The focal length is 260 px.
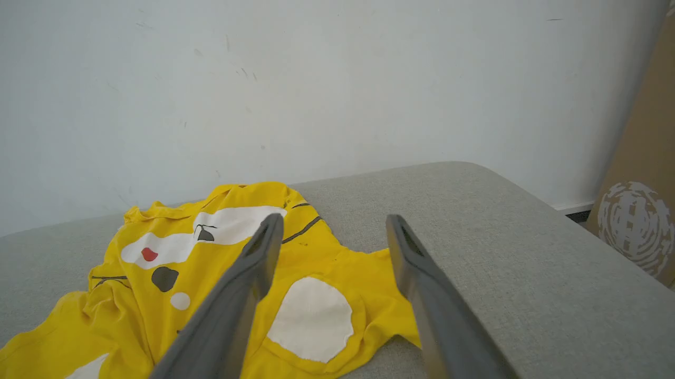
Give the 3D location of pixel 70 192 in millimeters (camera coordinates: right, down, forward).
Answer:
(-656, 9, 612)

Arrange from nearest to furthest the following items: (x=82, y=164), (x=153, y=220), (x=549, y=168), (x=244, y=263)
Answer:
(x=244, y=263)
(x=153, y=220)
(x=82, y=164)
(x=549, y=168)

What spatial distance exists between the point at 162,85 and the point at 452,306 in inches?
25.58

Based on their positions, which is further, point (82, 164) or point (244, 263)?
point (82, 164)

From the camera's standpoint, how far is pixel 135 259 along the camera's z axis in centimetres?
28.7

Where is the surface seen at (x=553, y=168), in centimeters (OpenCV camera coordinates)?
(58.9, -5.5, 68.8)

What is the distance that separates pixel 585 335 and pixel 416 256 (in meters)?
0.222

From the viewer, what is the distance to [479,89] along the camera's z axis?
1.891 ft

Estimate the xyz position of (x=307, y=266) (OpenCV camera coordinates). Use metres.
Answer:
(-0.030, 0.082, 0.273)

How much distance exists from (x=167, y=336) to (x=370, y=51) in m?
0.554

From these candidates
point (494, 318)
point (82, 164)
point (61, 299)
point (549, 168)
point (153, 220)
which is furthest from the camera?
point (549, 168)

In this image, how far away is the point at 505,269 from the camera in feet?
0.832

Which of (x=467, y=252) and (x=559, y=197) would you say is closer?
(x=467, y=252)

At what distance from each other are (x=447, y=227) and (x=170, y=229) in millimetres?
375

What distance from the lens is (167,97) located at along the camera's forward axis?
1.760 ft

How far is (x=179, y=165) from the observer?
0.604 metres

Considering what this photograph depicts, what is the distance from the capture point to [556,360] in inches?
7.14

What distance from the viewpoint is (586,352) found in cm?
18.2

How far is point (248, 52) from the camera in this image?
510 millimetres

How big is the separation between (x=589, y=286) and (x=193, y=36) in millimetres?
691

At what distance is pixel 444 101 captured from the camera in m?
0.582

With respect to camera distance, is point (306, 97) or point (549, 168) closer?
point (306, 97)

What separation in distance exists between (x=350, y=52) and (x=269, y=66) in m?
0.167
